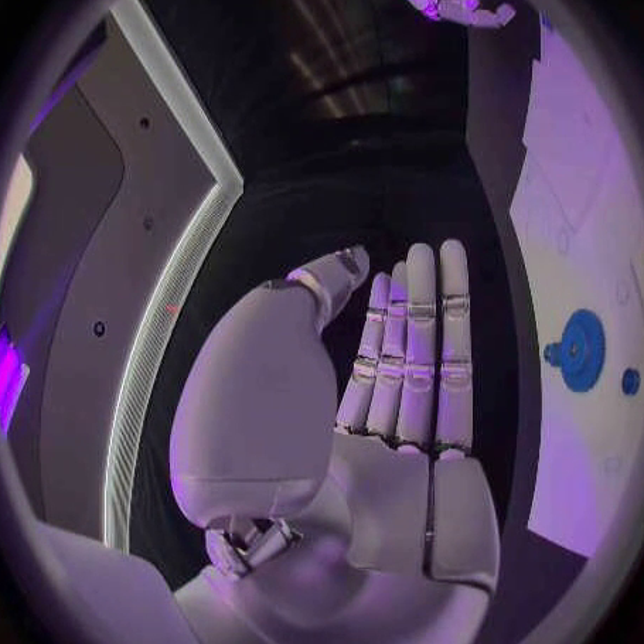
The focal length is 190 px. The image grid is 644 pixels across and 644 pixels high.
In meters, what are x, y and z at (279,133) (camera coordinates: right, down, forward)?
(-0.335, -1.171, 1.189)

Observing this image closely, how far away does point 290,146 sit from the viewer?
48.53 inches

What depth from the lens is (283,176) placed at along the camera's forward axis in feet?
4.148

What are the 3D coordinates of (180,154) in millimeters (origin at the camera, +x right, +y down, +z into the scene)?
(-1213, -1139, 1125)

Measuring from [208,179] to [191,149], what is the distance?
0.957 ft

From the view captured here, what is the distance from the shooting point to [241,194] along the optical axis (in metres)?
1.507

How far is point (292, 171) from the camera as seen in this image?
1.231 metres

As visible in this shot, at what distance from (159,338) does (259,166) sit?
141.4 centimetres

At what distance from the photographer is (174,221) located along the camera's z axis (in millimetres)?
1170

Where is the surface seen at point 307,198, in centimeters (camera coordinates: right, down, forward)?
(-8.4, -57.1, 101.9)

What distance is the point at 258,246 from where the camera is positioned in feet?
3.443

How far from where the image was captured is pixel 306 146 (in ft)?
3.875

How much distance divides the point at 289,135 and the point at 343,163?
1.809 feet

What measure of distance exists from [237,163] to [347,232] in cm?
152.0

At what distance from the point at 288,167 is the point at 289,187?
0.907 feet

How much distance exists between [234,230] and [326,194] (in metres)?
0.738

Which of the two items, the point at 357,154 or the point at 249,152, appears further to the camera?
the point at 249,152

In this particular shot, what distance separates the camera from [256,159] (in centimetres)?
142.5

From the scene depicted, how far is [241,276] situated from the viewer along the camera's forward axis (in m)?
1.012

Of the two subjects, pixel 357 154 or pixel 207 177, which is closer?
pixel 357 154
